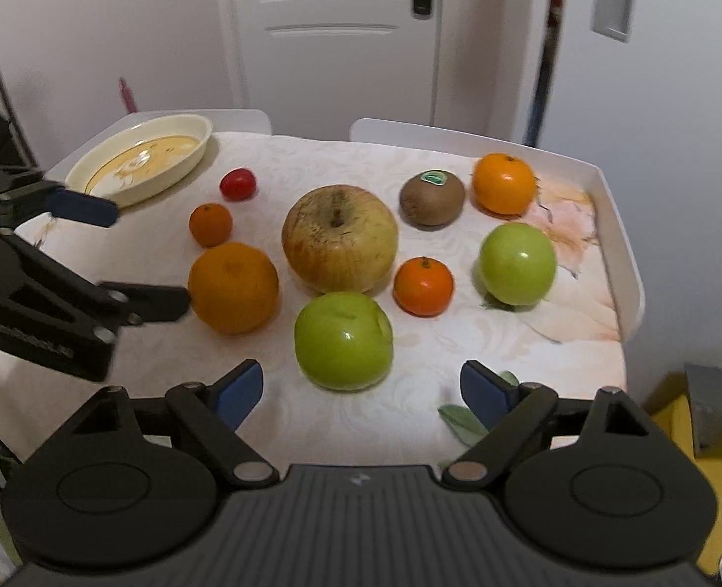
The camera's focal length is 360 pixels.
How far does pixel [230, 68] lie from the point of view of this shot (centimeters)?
about 120.0 centimeters

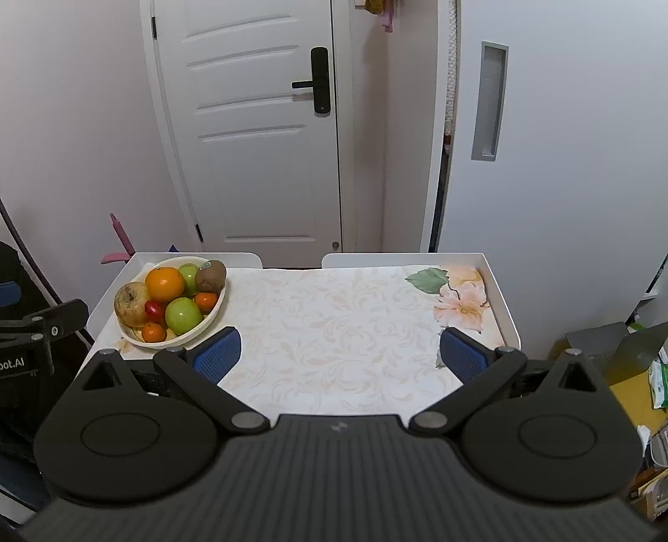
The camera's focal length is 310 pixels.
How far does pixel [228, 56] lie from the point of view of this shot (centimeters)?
about 101.9 centimeters

